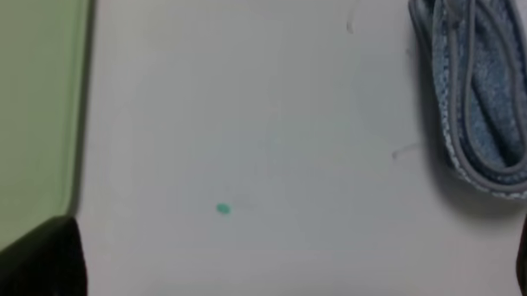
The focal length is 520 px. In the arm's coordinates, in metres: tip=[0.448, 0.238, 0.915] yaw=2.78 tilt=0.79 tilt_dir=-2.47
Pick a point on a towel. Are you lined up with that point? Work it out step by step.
Towel: pixel (488, 47)
Where the gripper would land if lowered straight down: (121, 255)
Offset right in the picture ≈ 0.214 m
Offset up in the picture ≈ 0.132 m
Picture right, in the arm's axes = (cos(yaw), sin(yaw)) = (cos(2.78), sin(2.78)) = (-0.935, 0.354)
Picture up, in the arm's axes = (-sin(yaw), cos(yaw)) = (-0.354, -0.935)
Move = offset right · picture right + offset up · picture up = 0.214 · (-0.935, 0.354) + 0.132 · (-0.354, -0.935) = (-0.247, -0.048) m
New position = tip + move = (0.448, 0.238) + (-0.247, -0.048) = (0.201, 0.190) m
Distance to move = √((-0.247)² + (-0.048)²) = 0.252 m
Lined up (within 0.02 m)? 0.252 ≥ 0.02, so no
